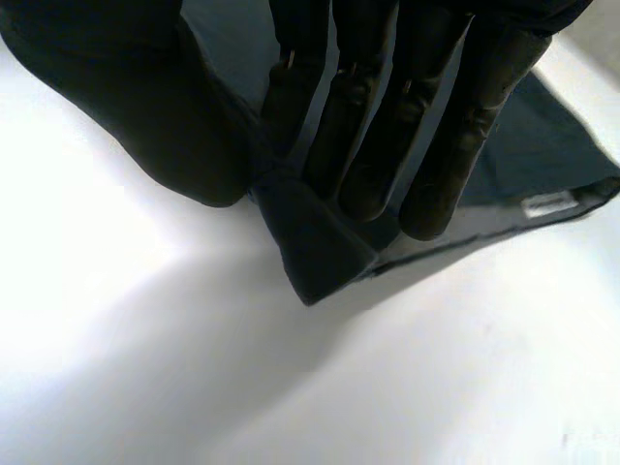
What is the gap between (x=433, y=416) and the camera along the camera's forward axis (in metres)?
0.20

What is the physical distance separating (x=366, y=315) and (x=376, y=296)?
1.5cm

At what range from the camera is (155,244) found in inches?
7.92

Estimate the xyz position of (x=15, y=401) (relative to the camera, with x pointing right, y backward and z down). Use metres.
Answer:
(-0.117, -0.151, 0.069)

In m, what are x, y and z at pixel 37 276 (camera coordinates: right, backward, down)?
(-0.125, -0.175, 0.022)

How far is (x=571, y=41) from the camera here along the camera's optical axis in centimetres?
64.3

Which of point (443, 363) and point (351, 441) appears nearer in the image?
point (351, 441)

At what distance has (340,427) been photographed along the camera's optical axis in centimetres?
18.3

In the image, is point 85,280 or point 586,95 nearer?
point 85,280

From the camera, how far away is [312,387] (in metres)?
0.19

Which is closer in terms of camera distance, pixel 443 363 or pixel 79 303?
pixel 79 303

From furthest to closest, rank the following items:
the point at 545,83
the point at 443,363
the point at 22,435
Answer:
the point at 545,83 → the point at 443,363 → the point at 22,435

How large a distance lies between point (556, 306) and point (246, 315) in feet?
0.75

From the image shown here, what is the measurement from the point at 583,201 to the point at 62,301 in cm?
42.2

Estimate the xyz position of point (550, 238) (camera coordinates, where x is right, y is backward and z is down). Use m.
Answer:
(0.206, -0.320, 0.008)

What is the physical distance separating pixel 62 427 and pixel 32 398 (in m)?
0.02

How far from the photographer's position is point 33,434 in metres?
0.15

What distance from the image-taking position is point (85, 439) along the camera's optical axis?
0.15m

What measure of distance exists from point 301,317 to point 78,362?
10.5cm

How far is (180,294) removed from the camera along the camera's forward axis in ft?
0.63

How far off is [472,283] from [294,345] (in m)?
0.14

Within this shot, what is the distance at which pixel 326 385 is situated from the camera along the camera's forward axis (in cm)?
19.2

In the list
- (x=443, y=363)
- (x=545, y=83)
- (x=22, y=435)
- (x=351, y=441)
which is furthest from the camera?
(x=545, y=83)
